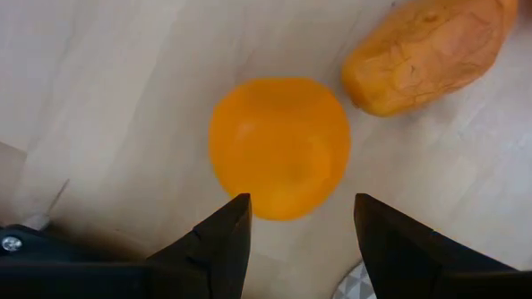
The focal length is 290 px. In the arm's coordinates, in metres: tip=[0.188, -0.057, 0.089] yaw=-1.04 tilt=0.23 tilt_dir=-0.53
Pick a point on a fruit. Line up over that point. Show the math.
Fruit: at (430, 50)
Spot straight below the gripper: (261, 152)
Offset right in the image ≈ 0.085 m
Offset up in the image ≈ 0.062 m
Image right, in the arm's axes = (cos(yaw), sin(yaw)) = (cos(-1.04), sin(-1.04)) = (0.506, -0.862)
Image up, in the arm's axes = (-sin(yaw), cos(yaw)) = (0.862, 0.506)
Move = offset right · image right + offset up · image up = 0.085 · (0.506, -0.862) + 0.062 · (0.862, 0.506) = (0.096, -0.042) m
Target = tip + move = (0.188, -0.057) + (0.096, -0.042) = (0.284, -0.099) m
Distance to move = √(0.096² + (-0.042)²) = 0.105 m
Lined up before the move (within 0.02 m)? 0.105 ≥ 0.02, so no
